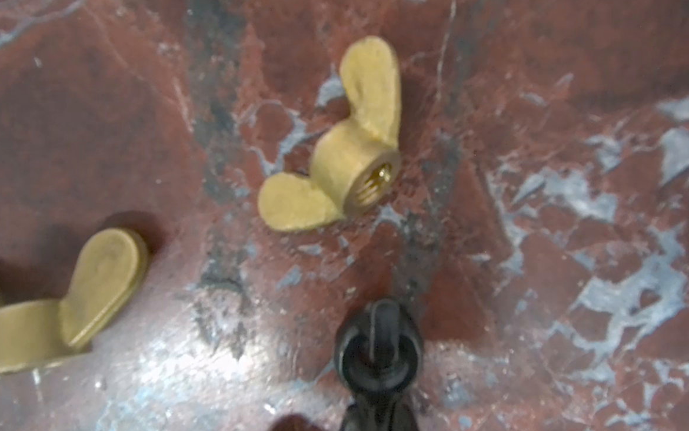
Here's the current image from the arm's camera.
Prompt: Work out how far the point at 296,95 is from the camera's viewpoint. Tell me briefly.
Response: The point at 296,95 has a depth from the camera of 8.1cm.

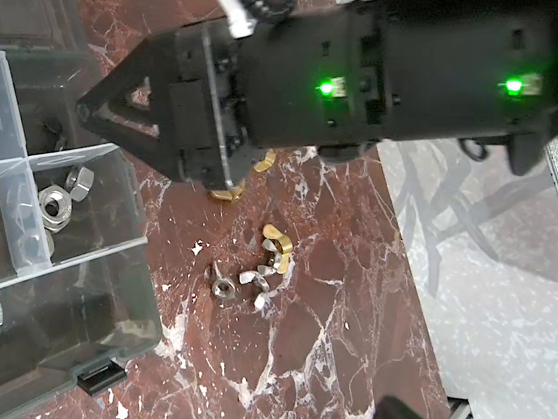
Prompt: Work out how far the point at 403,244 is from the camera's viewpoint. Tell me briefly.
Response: The point at 403,244 has a depth from the camera of 74.0cm.

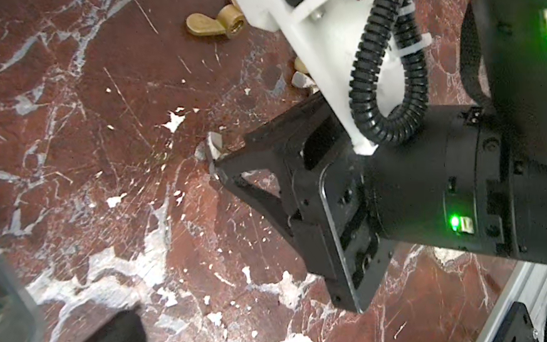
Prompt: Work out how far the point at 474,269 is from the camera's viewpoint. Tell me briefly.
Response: The point at 474,269 has a depth from the camera of 42.1cm.

